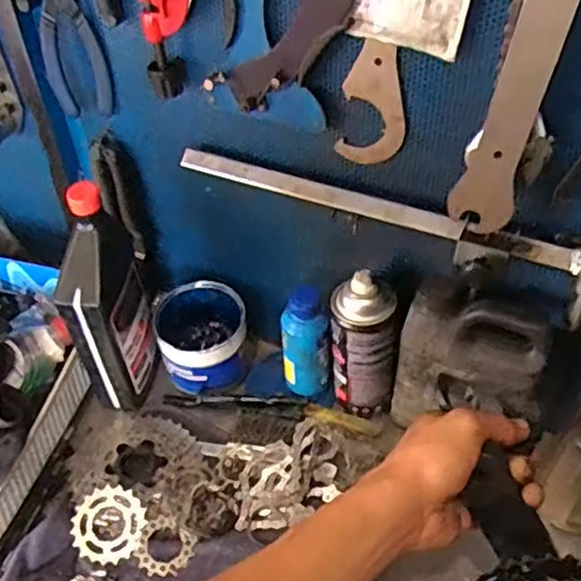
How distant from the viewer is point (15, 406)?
0.672 metres

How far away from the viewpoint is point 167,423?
2.435 feet

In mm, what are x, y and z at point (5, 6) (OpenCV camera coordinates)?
(-275, -273, 660)

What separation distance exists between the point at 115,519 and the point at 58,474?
86mm

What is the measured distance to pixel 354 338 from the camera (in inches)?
26.33

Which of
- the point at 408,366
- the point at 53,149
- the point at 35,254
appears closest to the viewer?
the point at 408,366

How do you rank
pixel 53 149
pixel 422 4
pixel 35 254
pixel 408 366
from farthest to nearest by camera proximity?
pixel 35 254 > pixel 53 149 > pixel 408 366 > pixel 422 4

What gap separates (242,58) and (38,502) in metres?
0.472

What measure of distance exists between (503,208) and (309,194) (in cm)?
17.9

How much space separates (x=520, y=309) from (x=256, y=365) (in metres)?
0.315

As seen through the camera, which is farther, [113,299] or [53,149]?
[53,149]

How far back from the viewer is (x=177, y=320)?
2.617 feet

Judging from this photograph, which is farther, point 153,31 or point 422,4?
point 153,31

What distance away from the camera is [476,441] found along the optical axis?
1.471ft

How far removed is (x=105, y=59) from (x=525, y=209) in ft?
1.335

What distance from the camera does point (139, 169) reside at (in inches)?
28.85

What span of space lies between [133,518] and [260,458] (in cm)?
13.9

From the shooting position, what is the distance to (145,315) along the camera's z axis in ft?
2.475

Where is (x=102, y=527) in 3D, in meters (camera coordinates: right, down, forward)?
(-0.185, 0.234, 0.662)

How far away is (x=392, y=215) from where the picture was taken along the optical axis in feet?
2.005

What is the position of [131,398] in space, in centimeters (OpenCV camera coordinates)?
(-18.0, 12.2, 76.4)

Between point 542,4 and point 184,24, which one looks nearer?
point 542,4

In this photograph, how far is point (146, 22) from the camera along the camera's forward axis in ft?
1.890
